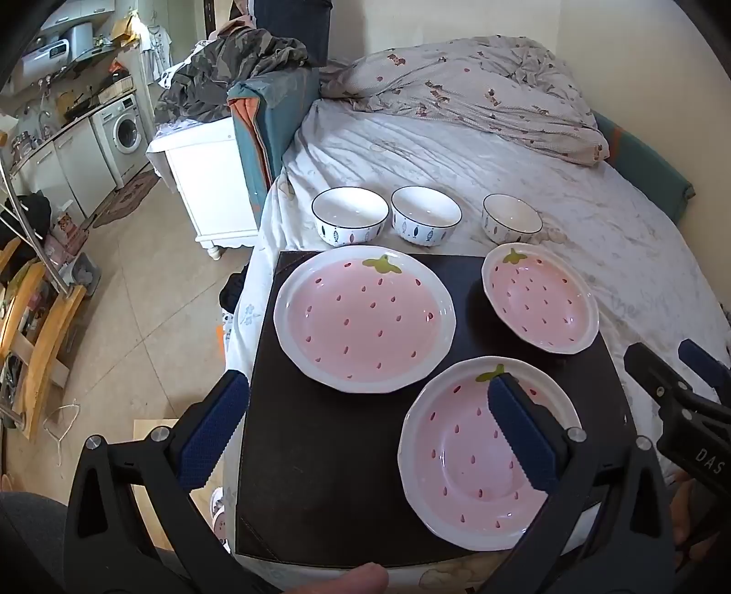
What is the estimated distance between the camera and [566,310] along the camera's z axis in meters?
0.348

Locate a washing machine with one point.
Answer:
(125,128)

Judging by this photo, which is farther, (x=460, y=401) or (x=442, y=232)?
(x=442, y=232)

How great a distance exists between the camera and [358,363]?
29.1 cm

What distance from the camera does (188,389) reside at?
70.3 centimetres

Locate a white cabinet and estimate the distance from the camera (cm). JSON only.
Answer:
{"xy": [205, 182], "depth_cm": 74.7}

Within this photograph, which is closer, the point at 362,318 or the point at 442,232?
the point at 362,318

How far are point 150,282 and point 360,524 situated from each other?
126.7cm

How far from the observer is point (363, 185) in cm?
53.5

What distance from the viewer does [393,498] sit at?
20.6 cm

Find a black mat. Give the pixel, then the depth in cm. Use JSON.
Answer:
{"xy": [319, 457], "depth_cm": 23.0}

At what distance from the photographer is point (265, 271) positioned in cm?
38.4

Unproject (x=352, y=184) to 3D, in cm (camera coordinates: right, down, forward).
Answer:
(-3.1, -22.1, 54.0)

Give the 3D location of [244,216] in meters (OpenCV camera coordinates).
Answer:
(-0.424, -0.264, 0.879)

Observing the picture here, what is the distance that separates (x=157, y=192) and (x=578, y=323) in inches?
90.79

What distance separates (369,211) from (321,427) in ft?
1.072

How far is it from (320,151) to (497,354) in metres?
0.561

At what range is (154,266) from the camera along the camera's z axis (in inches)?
40.92

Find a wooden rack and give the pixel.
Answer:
[36, 329]

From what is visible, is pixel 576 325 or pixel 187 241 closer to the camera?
pixel 576 325

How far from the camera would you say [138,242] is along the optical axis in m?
1.159
